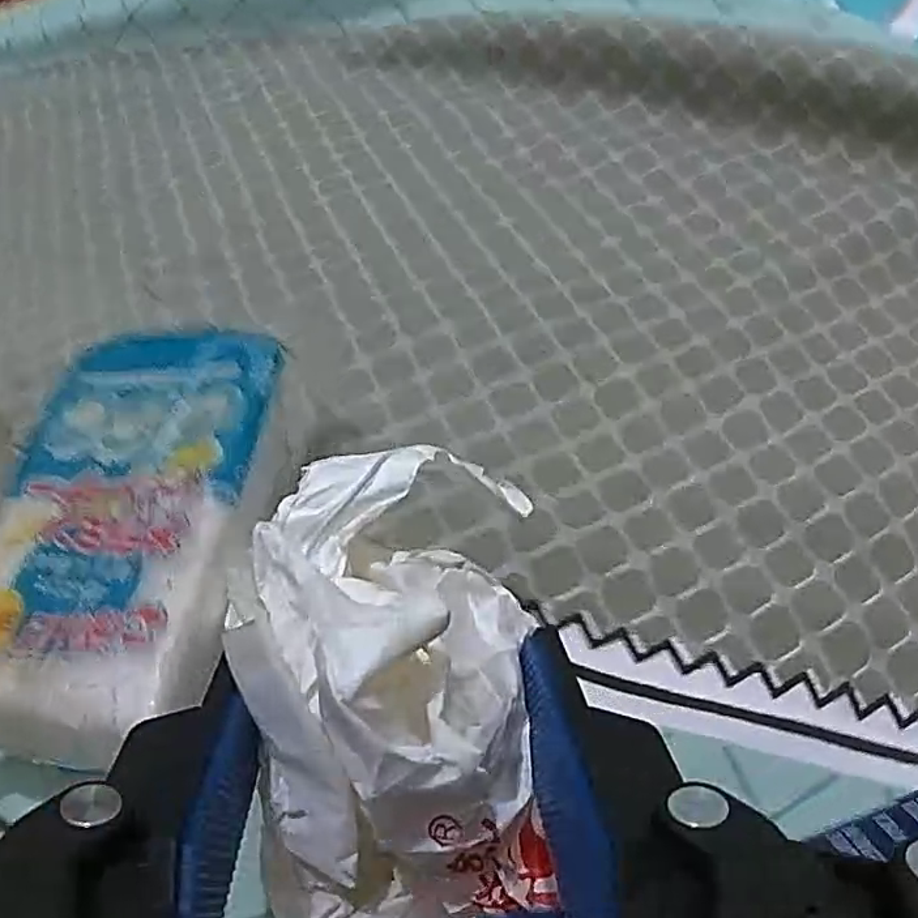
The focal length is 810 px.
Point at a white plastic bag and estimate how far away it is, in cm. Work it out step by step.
Position in the image: (374, 662)
Opposite edges: (253, 714), (522, 696)
Apparent size = sqrt((522 - 253)**2 + (714 - 696)**2) = 270 px
True size ~ 3.6 cm
Depth = focal length * true size / apparent size = 810 * 3.6 / 270 = 10.8 cm
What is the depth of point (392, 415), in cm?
20.4
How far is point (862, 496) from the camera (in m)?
0.166
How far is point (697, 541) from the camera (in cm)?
17.0
